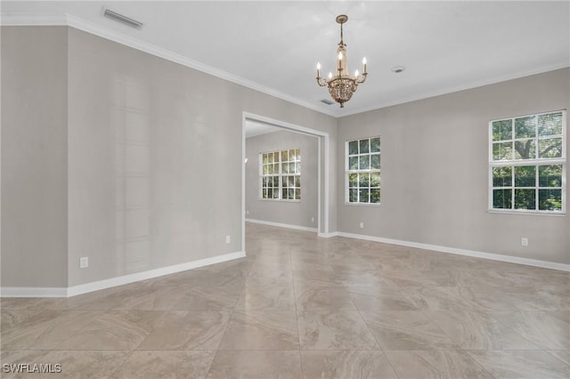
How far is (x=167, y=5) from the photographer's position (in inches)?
111

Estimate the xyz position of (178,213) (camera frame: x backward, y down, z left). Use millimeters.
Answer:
(-3928, 353, 1535)

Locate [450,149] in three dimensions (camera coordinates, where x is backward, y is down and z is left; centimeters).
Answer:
(-516, -77, -313)

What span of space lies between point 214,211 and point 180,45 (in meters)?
2.39

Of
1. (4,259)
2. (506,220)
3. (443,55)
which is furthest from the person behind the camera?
(506,220)

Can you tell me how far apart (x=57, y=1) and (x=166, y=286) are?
3.29 metres

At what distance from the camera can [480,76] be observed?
4.61 meters

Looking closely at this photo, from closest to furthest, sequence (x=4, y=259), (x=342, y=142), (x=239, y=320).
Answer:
(x=239, y=320) → (x=4, y=259) → (x=342, y=142)

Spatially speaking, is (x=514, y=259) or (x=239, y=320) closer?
(x=239, y=320)

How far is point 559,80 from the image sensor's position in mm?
4113

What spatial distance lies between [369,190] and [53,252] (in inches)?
226

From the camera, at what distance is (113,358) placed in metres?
1.93

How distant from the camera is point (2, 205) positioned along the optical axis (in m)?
2.97

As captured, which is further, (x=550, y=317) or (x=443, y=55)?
(x=443, y=55)

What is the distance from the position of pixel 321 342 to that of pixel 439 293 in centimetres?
182

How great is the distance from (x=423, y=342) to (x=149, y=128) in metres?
3.84

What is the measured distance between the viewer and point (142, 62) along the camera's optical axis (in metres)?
3.59

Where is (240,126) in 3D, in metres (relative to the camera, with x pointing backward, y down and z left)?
(-4.74, -1.09, 0.77)

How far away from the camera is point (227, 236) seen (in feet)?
14.9

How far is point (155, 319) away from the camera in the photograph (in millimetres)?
2486

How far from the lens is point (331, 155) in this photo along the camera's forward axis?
22.4 feet

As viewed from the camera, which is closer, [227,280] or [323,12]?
[323,12]

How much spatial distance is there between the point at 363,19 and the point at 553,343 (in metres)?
3.43
